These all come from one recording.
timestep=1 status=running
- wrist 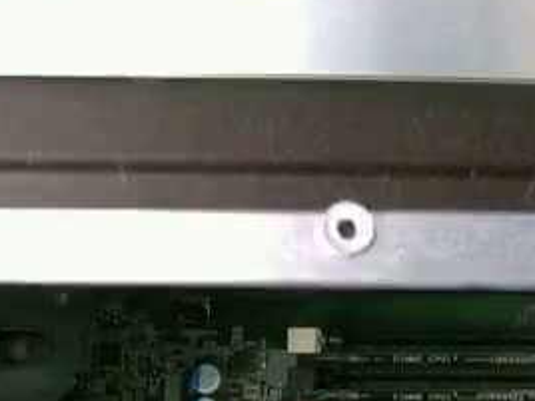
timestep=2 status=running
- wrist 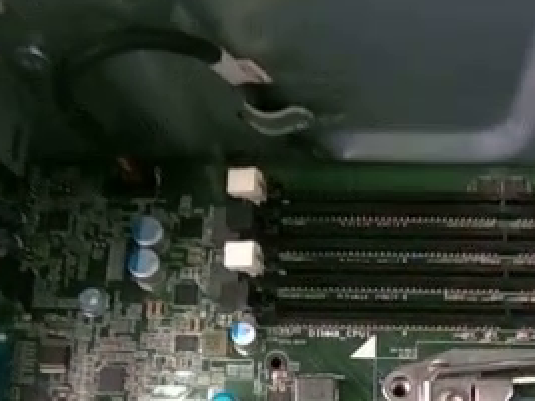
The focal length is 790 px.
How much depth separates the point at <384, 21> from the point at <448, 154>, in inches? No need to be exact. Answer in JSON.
{"result_in": 2}

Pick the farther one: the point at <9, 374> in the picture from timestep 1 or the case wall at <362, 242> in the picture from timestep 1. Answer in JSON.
{"result": "point at <9, 374> in the picture from timestep 1"}

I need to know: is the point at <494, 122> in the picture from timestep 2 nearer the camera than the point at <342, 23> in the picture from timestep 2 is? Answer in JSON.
{"result": false}

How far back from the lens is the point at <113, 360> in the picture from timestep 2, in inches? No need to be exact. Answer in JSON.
{"result_in": 8}

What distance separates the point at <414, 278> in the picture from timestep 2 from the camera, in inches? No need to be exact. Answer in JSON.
{"result_in": 8}

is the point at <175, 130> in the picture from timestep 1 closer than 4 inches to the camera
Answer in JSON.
{"result": true}

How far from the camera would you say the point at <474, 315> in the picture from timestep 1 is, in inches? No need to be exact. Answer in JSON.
{"result_in": 8}

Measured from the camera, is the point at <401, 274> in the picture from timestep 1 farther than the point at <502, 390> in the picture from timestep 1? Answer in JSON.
{"result": false}

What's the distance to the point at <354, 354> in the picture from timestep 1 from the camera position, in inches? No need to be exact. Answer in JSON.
{"result_in": 8}

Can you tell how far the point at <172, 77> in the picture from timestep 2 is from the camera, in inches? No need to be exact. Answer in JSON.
{"result_in": 8}

